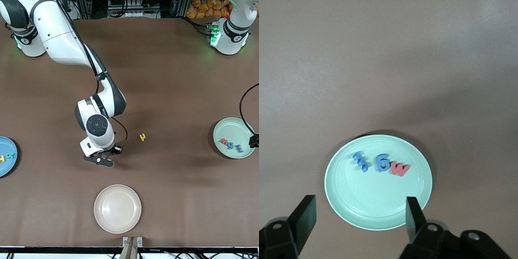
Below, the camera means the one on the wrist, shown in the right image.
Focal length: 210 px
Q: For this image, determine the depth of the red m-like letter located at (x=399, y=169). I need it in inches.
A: ~15.6 inches
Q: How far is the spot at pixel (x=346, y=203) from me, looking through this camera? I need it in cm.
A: ~41.0 centimetres
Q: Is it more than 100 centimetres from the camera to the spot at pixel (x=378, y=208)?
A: no
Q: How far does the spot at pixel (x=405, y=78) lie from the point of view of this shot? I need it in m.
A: ~0.366 metres
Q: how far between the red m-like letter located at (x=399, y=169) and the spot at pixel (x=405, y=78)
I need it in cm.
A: ~16.7 centimetres
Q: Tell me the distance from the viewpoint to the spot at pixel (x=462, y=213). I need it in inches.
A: ~17.7 inches
